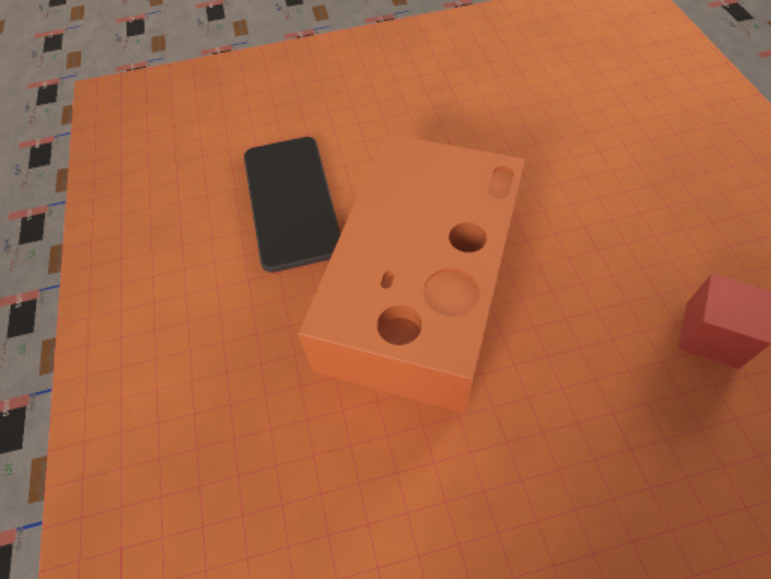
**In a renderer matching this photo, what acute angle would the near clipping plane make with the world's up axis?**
Approx. 58 deg.

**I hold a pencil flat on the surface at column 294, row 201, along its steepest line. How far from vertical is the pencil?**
Approx. 90 deg.

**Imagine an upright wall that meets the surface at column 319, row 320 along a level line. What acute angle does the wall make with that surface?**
Approx. 90 deg.

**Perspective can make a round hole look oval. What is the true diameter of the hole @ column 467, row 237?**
Approx. 1 inch.

